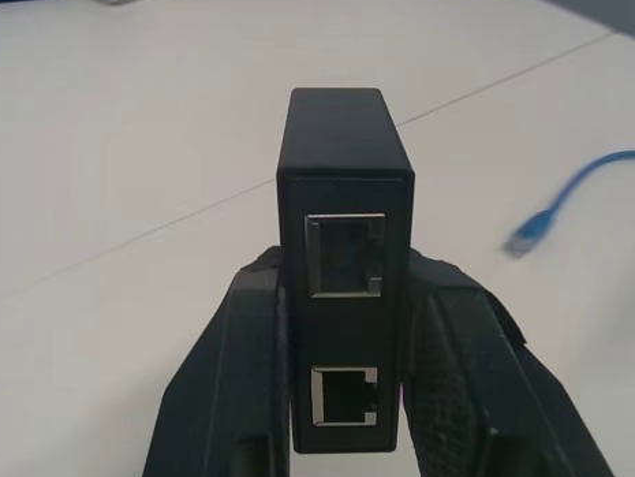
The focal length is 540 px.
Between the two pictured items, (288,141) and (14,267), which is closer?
(288,141)

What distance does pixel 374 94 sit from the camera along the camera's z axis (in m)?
0.111

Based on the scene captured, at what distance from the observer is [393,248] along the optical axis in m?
0.079

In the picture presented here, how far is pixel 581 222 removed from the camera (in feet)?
1.040

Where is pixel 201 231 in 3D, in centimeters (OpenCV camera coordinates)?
(-5.6, -0.3, 25.9)

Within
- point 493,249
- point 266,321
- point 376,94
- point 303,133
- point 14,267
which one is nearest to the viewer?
point 266,321

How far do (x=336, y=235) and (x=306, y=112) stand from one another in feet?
0.108

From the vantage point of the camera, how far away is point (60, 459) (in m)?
0.175

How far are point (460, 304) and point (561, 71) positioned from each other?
48.0cm

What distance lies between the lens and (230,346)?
6.7 cm

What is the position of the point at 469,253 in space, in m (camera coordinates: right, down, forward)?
(0.078, 0.008, 0.281)

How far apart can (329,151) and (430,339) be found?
1.24 inches

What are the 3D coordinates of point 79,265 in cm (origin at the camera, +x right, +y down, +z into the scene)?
(-10.4, 1.2, 23.2)

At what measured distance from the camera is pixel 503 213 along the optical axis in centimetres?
30.9

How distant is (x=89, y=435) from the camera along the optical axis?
0.598 ft

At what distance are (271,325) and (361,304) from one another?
0.057 feet

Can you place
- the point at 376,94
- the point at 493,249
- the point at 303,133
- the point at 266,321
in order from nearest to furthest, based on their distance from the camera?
1. the point at 266,321
2. the point at 303,133
3. the point at 376,94
4. the point at 493,249

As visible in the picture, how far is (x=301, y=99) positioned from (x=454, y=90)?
337 mm

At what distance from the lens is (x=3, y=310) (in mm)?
210

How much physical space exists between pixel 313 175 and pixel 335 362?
0.030 metres

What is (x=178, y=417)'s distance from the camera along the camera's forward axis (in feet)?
0.203

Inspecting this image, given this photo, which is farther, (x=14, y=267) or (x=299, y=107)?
(x=14, y=267)
